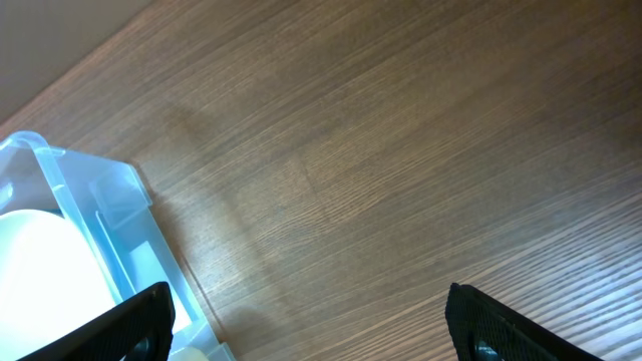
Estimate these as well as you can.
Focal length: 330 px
| the container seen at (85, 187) lateral side vs the fingertips | left |
| forward gripper travel left to the container | 22.9 centimeters |
